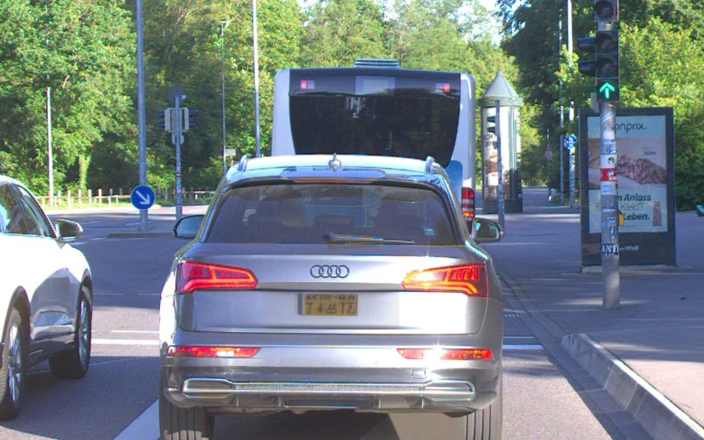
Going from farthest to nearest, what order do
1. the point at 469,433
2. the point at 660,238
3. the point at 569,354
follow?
the point at 660,238, the point at 569,354, the point at 469,433

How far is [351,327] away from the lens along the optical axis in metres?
10.4

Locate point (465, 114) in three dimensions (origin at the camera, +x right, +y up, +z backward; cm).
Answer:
(133, 123, -2436)

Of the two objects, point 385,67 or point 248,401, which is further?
point 385,67

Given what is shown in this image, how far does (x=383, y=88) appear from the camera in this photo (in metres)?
25.0

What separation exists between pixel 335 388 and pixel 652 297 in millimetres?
15292

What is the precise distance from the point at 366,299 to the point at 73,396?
461cm

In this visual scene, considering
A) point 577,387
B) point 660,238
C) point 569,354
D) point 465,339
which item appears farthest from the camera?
point 660,238

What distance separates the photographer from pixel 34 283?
13036 mm

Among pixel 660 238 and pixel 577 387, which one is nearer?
pixel 577 387

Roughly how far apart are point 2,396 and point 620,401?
14.1ft

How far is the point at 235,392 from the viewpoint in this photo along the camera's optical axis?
10.4 metres

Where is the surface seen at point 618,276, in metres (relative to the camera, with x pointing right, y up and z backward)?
(3.77, -0.80, -29.35)

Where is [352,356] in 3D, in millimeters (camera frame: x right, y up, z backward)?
(3, -677, -10345)

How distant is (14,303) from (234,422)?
2.05 m

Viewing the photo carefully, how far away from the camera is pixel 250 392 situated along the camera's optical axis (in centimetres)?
1034

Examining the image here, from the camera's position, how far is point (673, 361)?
1521cm

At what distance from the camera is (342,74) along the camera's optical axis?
24830mm

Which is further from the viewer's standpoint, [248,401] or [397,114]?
[397,114]

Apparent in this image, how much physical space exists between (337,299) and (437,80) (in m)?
14.1

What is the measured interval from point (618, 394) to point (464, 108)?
388 inches

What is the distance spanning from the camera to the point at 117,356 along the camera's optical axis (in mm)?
17558

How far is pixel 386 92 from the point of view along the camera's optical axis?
24.9m
